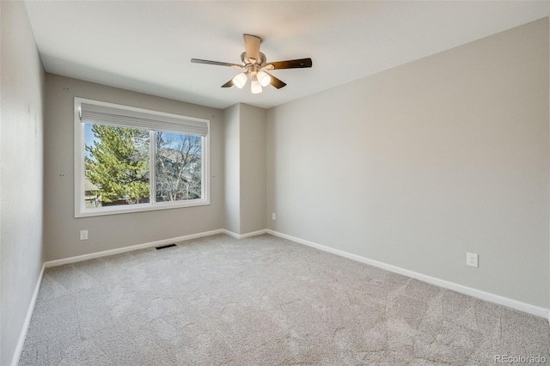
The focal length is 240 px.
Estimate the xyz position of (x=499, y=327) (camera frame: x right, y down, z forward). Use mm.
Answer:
(1719, 1107, 1850)

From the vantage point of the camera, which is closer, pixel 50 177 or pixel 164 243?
pixel 50 177

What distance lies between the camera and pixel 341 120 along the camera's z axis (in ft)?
11.2

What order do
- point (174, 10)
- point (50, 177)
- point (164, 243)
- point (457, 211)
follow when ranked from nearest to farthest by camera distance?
point (174, 10) → point (457, 211) → point (50, 177) → point (164, 243)

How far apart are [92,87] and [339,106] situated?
3413 mm

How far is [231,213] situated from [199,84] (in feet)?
7.40

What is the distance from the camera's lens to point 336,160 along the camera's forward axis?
3.51 m

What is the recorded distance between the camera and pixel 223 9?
1.87 m

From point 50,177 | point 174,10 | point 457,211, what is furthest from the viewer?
point 50,177

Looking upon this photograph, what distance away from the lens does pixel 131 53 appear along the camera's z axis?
2541 millimetres

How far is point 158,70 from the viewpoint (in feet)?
9.68

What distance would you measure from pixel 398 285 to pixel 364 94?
2.31 m

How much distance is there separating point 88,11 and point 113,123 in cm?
185

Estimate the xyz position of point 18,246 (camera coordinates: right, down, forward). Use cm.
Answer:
(-176, 43, 166)

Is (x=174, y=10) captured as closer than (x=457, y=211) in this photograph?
Yes

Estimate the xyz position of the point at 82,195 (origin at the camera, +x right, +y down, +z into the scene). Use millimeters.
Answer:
(-2593, 167, 3250)

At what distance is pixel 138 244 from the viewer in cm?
372

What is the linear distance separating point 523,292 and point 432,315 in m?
0.84

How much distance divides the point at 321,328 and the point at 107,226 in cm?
321

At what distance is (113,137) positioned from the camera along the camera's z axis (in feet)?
11.7

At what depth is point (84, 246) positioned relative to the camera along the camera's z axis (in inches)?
128

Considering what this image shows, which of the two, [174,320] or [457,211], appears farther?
[457,211]

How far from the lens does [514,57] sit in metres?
2.09
